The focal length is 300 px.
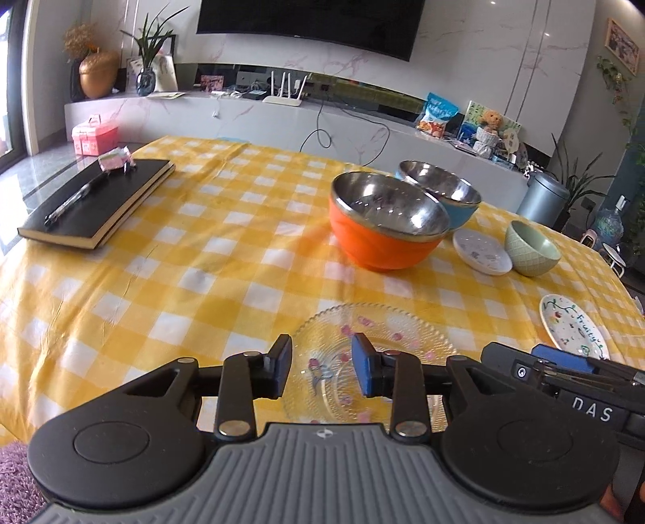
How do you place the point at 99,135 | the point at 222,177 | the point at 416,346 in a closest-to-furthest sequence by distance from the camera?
1. the point at 416,346
2. the point at 222,177
3. the point at 99,135

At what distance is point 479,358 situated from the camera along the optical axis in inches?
9.83

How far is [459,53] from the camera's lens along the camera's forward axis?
1264 millimetres

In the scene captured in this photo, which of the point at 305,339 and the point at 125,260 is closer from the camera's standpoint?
the point at 305,339

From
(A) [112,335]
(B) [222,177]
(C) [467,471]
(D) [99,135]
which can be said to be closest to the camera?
(C) [467,471]

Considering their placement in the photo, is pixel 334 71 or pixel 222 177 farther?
pixel 334 71

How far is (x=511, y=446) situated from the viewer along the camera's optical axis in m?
0.047

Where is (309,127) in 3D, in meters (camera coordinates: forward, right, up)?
(1.434, -0.072, 0.734)

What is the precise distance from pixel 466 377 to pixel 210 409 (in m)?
0.158

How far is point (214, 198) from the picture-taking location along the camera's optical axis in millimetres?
370

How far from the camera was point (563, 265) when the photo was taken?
0.452 m

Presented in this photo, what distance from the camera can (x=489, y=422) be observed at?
0.184 ft

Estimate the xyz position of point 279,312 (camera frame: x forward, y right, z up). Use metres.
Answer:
(0.250, -0.037, -0.036)

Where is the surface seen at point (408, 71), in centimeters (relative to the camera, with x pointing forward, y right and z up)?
(139.4, 48.4, 113.0)

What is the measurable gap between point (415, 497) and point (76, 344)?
252mm

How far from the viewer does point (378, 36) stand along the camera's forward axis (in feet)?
3.979

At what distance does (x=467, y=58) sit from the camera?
1.276 meters

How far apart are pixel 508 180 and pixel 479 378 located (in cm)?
183.8

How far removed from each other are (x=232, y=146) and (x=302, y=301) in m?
0.403

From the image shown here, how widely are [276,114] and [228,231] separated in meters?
1.325

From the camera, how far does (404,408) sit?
0.224 ft

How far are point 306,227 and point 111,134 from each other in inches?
69.65

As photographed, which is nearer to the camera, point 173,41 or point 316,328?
point 316,328
